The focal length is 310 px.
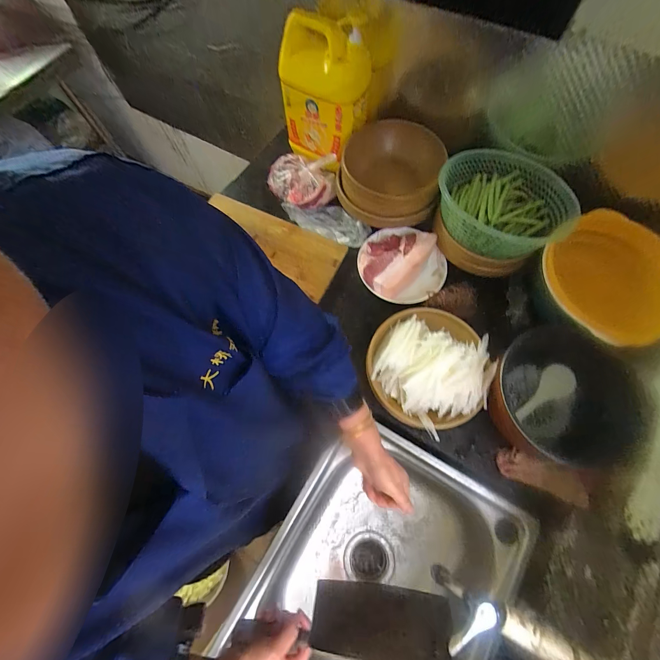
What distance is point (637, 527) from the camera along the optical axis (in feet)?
1.468

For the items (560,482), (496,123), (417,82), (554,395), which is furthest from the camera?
(496,123)

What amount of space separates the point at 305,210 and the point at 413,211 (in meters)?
0.270

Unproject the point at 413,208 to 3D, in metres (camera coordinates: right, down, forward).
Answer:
(0.183, -0.266, 0.686)

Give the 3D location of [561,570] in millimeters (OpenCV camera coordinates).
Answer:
(383, 397, 517)

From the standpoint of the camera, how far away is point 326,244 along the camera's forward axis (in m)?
0.737

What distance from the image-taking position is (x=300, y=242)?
724 millimetres

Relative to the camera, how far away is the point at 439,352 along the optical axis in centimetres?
55.7

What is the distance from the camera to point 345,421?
0.447 metres

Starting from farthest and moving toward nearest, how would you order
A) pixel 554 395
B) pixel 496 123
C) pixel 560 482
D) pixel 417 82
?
pixel 496 123, pixel 417 82, pixel 554 395, pixel 560 482

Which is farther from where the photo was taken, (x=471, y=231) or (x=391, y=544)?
(x=391, y=544)

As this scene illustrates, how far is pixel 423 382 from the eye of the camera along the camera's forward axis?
1.836 ft

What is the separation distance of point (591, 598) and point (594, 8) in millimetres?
858

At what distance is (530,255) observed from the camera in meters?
0.622

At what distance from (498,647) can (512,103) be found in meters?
1.071

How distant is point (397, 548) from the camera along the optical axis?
709mm

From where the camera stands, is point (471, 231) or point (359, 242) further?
point (359, 242)

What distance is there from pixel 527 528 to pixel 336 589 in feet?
1.174

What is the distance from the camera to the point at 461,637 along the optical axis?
0.360 m

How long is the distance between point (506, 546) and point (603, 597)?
139 millimetres

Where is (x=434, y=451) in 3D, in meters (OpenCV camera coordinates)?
(0.211, 0.246, 0.632)

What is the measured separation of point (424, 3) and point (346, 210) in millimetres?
361

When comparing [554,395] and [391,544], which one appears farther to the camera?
[391,544]
